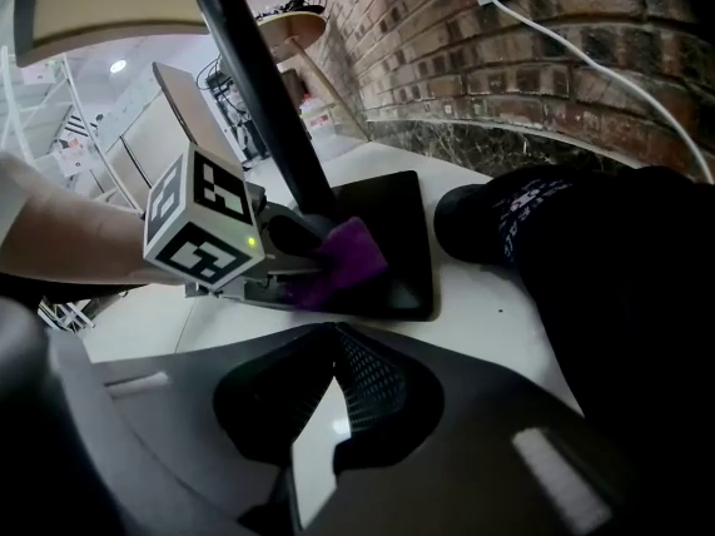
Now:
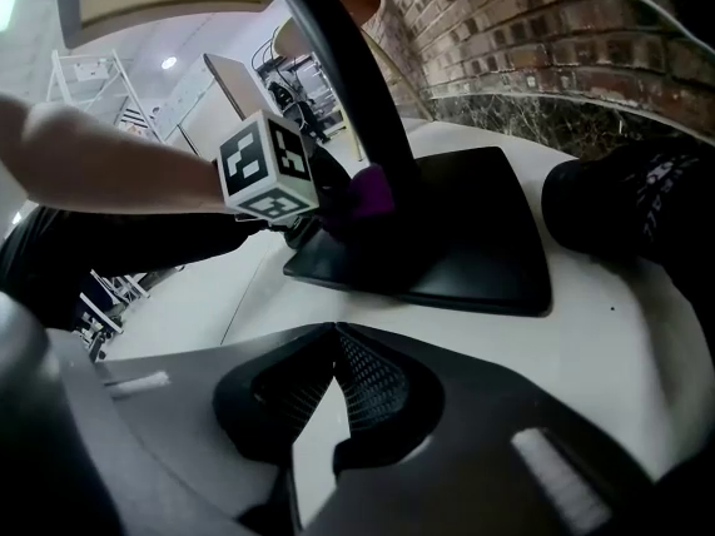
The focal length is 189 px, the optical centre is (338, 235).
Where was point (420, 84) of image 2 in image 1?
[357, 107]
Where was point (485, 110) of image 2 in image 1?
[409, 134]
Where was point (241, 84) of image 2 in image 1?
[188, 98]
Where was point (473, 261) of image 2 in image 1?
[373, 276]
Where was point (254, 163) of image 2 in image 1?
moved
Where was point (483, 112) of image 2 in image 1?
[408, 135]
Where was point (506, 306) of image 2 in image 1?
[397, 312]
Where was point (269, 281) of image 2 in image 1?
[210, 303]
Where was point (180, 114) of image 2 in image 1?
[124, 125]
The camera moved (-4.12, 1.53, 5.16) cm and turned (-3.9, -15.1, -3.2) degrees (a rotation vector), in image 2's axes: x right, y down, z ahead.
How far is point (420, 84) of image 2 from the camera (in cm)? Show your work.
Match in image 1: (357, 107)
Lens distortion: too large to triangulate
Depth by eye ≈ 82.4 cm
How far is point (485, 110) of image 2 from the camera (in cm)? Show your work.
Match in image 1: (409, 134)
Lens distortion: too large to triangulate
Depth by eye ≈ 45.4 cm
